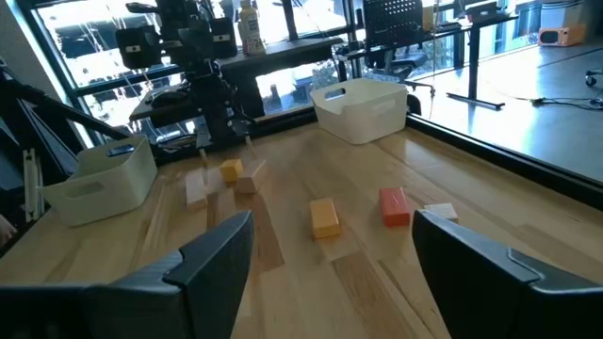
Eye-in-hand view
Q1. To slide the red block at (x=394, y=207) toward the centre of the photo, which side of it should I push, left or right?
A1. right

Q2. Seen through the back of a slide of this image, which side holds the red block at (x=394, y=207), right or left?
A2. left

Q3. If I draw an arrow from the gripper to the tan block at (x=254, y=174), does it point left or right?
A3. left

